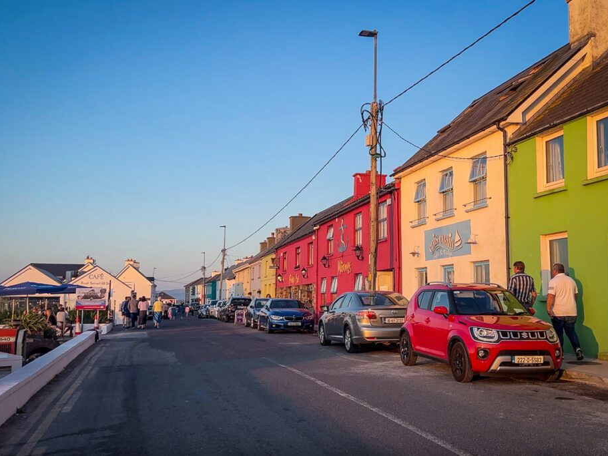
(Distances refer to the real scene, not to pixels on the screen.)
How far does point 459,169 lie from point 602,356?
8.01m

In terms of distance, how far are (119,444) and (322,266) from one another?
27931 mm

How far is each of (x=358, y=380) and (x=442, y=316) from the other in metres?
1.97

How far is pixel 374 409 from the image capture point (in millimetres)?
7367

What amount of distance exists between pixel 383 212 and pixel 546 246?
11.2 m

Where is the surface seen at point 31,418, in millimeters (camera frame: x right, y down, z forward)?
(-3323, 2324, 7074)

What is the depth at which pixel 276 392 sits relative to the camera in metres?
8.72

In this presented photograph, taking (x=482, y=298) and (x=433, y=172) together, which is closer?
(x=482, y=298)

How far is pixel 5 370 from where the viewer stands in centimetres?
1069

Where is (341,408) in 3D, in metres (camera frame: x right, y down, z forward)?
(0.48, 2.30, 7.45)

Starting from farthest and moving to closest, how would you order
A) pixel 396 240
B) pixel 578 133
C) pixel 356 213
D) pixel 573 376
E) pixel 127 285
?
pixel 127 285 → pixel 356 213 → pixel 396 240 → pixel 578 133 → pixel 573 376

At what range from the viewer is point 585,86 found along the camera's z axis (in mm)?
14561

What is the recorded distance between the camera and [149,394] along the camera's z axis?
8871mm

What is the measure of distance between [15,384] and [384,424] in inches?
183

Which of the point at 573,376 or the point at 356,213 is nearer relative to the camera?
the point at 573,376

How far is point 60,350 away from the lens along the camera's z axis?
12112mm

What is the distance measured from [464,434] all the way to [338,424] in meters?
1.38

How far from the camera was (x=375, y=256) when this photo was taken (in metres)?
18.7

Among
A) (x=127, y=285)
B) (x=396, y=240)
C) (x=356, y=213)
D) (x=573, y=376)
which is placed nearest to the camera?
(x=573, y=376)

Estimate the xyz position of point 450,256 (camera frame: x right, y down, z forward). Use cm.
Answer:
(466, 89, 1868)

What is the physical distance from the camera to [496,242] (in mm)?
16010

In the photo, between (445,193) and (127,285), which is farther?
(127,285)

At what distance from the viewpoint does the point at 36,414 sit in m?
7.36
